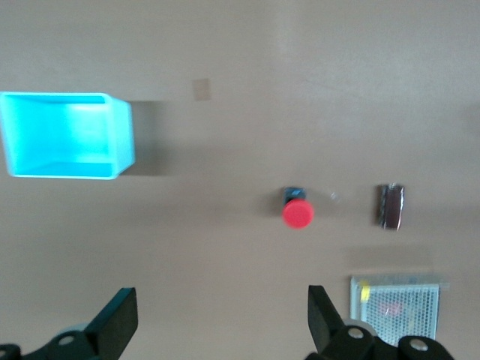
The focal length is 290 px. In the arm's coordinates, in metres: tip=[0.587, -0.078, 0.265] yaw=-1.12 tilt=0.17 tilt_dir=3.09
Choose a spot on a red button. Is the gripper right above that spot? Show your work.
Red button: pixel (298, 211)
Spot straight below the gripper: (250, 181)
Offset right in the picture ≈ 0.064 m
Offset up in the picture ≈ -0.022 m
Picture right, in the arm's axes = (cos(yaw), sin(yaw)) = (cos(-1.12), sin(-1.12)) = (0.436, -0.900)
Picture up, in the arm's axes = (-sin(yaw), cos(yaw)) = (0.900, 0.436)
Move = offset right × picture right + offset up × picture up = 0.064 × (0.436, -0.900) + (-0.022) × (0.900, 0.436) = (0.008, -0.067) m
New position = tip + move = (0.587, -0.078) + (0.008, -0.067) = (0.595, -0.145) m
Distance to move = √(0.008² + (-0.067)²) = 0.067 m
Lined up (within 0.02 m)? 0.067 ≥ 0.02, so no
